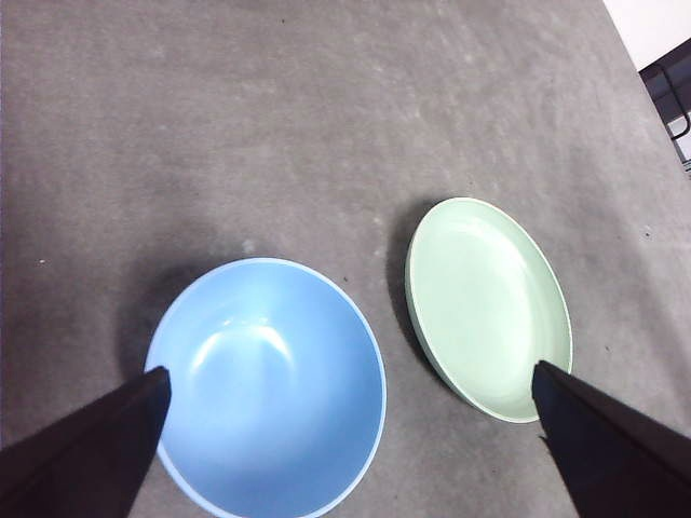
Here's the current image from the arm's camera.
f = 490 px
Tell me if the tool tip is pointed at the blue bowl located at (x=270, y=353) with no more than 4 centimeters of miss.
No

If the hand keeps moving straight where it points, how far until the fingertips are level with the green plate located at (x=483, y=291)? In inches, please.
~12.2 inches

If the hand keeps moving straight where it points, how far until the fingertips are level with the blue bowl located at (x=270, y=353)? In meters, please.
~0.167 meters

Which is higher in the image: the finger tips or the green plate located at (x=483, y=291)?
The green plate located at (x=483, y=291)

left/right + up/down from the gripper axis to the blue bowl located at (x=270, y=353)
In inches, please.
Left: 2.1 inches / down: 3.7 inches

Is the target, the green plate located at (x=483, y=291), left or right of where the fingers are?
Right

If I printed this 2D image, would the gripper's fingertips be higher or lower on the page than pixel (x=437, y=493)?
Higher

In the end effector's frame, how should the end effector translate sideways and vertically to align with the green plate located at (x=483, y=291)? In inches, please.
Right: 4.7 inches / down: 4.6 inches

